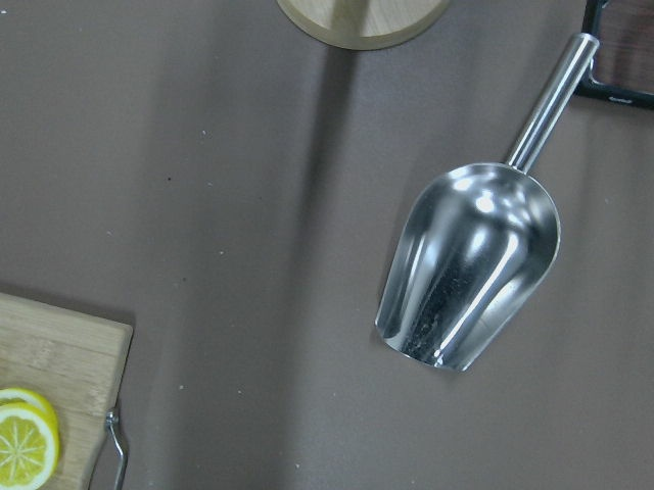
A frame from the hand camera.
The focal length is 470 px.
the metal scoop @ (x=471, y=266) z distance from camera:
31.8 centimetres
the point at (x=376, y=230) depth from viewpoint:
35.2 centimetres
the point at (x=21, y=273) camera range:
35.5 centimetres
distance camera to the point at (x=261, y=455):
34.8 centimetres
